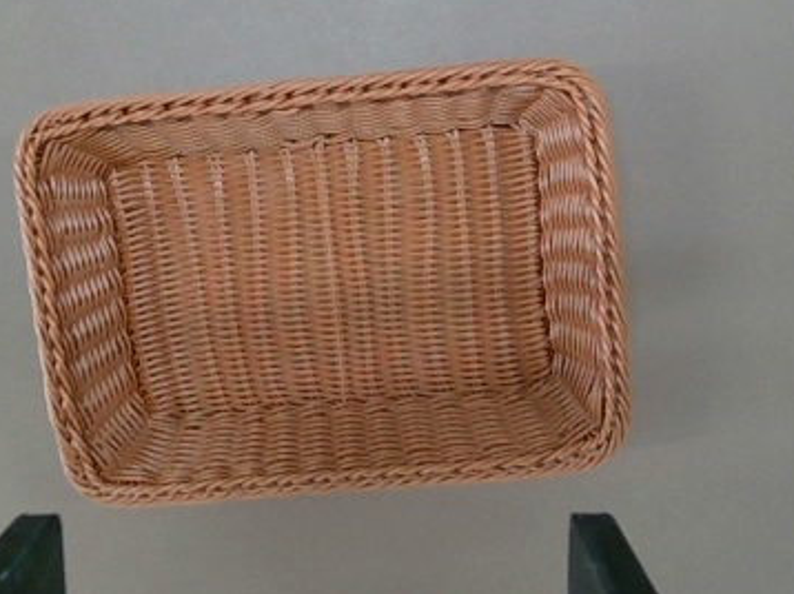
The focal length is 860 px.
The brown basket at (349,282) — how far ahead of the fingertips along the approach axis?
391 mm.

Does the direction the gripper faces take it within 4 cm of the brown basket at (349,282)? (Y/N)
Y.

